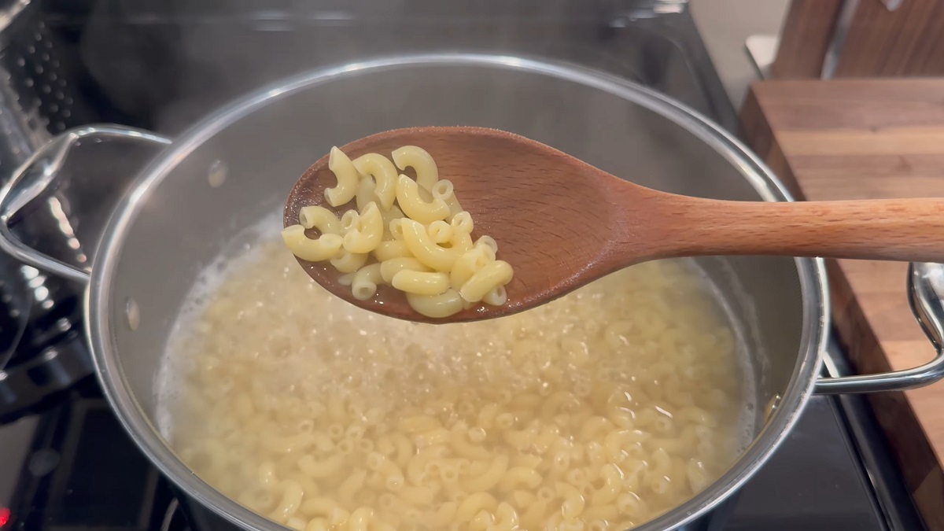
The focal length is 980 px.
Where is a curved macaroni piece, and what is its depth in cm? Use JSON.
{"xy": [310, 245], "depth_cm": 30.2}
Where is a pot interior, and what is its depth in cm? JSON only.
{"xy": [425, 97], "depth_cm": 37.6}
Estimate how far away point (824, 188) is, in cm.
36.5
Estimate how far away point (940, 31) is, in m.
0.400
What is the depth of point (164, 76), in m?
0.410
